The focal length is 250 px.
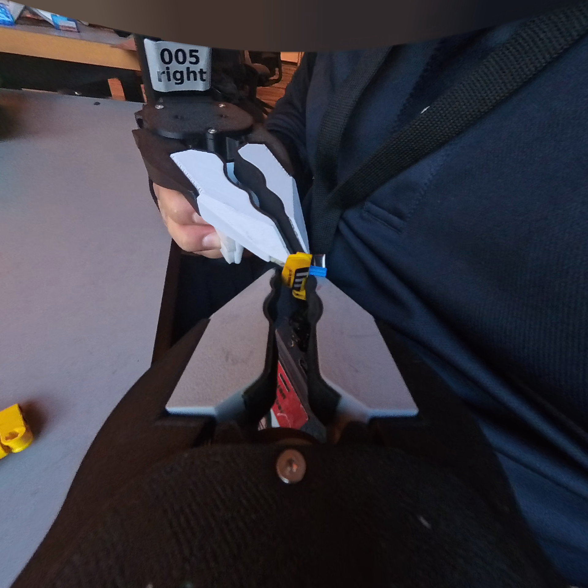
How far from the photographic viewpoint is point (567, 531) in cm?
9.9

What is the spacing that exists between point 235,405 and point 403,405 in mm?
45

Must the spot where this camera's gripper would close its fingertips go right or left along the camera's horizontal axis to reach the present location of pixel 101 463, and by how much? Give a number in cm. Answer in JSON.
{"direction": "left", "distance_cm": 4.2}

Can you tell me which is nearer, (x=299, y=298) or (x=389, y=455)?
(x=389, y=455)

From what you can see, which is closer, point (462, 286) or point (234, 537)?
point (234, 537)

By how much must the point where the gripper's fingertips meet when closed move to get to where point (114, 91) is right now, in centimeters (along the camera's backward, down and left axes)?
(-38.3, -42.4, 38.9)

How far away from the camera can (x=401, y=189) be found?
130 mm

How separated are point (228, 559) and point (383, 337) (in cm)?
6.9

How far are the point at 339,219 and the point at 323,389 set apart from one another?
12.4cm

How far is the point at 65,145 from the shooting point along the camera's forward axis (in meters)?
0.326

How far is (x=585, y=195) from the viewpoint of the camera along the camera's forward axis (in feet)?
0.263

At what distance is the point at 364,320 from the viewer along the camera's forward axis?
0.094m

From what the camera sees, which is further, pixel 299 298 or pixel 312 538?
pixel 299 298

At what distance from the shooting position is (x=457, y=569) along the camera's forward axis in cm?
3.8

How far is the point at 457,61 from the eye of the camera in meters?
0.108

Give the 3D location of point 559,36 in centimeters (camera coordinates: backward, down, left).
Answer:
(-8.0, -8.3, -8.6)

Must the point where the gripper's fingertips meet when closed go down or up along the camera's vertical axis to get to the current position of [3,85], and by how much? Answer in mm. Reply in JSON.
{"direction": "up", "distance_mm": 376}

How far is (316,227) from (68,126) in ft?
1.483

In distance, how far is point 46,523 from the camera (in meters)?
0.099

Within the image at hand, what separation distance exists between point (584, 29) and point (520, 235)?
0.063 metres

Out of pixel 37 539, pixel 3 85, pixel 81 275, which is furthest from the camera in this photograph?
pixel 3 85

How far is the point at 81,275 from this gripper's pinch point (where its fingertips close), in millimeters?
162

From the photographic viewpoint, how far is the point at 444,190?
114 mm

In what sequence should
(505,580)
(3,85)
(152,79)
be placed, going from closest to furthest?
(505,580), (152,79), (3,85)

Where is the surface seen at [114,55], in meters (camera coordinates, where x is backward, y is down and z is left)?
(-0.437, -0.423, 0.319)

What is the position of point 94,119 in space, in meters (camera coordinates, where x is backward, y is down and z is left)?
(-0.404, -0.286, 0.327)

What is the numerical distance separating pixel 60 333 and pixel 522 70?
256 millimetres
